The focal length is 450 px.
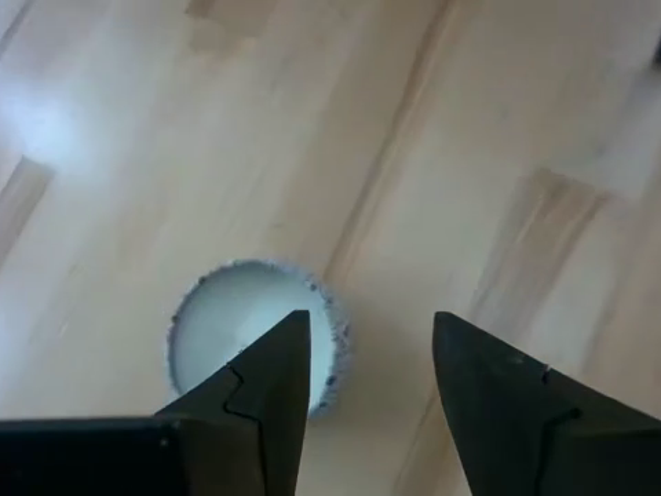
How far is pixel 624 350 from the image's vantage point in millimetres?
153

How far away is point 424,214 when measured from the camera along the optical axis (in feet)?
0.57

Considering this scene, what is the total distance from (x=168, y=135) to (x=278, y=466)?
0.17m

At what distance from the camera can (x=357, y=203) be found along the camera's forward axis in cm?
18.0

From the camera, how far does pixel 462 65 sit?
18.4 centimetres

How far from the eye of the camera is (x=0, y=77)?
231mm

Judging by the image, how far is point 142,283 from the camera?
19.2 centimetres

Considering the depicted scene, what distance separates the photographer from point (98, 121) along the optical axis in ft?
0.70

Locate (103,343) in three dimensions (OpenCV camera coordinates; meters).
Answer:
(-0.096, 0.041, 0.189)

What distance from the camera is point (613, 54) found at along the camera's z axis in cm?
17.4

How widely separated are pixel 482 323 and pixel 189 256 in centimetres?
12.1

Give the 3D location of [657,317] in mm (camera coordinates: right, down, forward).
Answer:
(115, 24, 153)

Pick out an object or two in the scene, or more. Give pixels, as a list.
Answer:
- small white speckled cup [251,338]

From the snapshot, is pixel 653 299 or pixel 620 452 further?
pixel 653 299

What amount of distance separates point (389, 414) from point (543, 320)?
0.07 meters

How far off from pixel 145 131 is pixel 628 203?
0.20 meters

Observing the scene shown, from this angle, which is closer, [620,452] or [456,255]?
[620,452]

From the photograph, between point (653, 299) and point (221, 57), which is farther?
point (221, 57)
